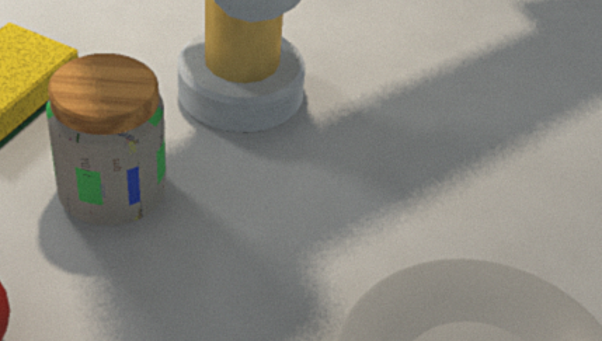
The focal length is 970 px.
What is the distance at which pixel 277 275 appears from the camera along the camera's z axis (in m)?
0.65

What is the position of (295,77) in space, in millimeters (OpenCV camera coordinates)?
(-4, -71, 750)

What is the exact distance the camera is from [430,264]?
640 mm

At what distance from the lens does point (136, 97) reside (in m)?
0.62

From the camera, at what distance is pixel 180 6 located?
866 millimetres

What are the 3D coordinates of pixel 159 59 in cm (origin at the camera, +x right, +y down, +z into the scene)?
(-11.7, -9.2, 80.9)

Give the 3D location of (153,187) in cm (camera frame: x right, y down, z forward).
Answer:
(-10.0, 1.1, 66.4)

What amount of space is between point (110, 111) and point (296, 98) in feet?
0.62

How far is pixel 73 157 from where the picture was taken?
0.63 meters

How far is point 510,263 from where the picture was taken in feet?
2.21

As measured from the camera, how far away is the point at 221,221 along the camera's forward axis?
684mm

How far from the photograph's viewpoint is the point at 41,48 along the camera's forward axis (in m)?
0.76

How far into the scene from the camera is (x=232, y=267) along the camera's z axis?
65.4 cm
